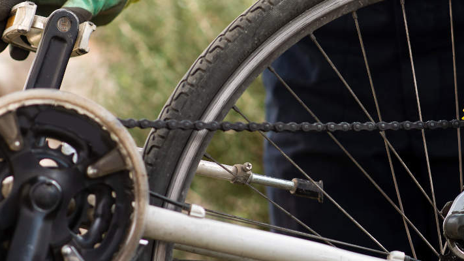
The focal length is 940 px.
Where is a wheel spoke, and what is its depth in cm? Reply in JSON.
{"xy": [367, 115], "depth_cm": 110.0}
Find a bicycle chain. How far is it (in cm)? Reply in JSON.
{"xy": [302, 126], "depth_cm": 94.2}
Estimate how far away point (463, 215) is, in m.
0.935
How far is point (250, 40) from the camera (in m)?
0.912
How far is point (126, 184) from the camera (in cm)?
82.5
